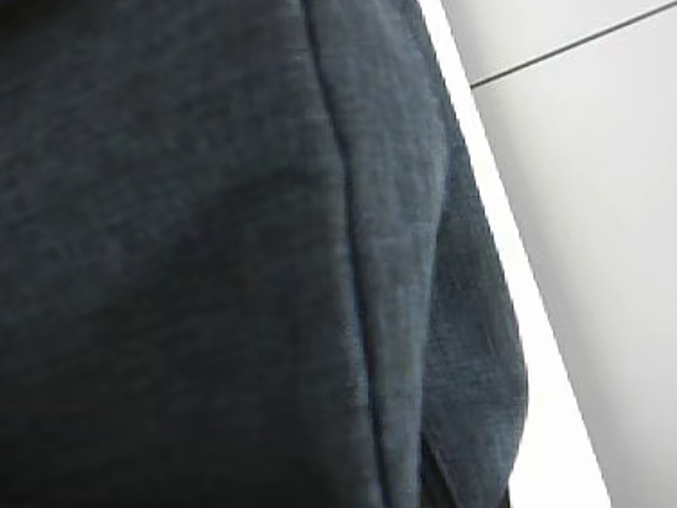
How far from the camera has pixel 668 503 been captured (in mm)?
737

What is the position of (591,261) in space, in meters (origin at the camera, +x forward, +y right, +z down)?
(0.722, 0.206, 0.006)

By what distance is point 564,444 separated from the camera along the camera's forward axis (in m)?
0.640

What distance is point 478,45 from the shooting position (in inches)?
28.72

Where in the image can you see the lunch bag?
[124, 191]

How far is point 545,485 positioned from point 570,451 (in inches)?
2.13

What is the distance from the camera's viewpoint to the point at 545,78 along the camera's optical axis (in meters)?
0.709

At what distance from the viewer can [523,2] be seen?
70.2cm

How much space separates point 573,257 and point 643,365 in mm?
102

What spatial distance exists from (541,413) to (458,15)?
332 mm

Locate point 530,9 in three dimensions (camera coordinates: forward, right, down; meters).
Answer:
(0.701, 0.153, -0.194)

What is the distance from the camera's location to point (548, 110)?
2.340 ft

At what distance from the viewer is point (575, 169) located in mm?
714

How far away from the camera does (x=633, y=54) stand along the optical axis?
0.673 meters
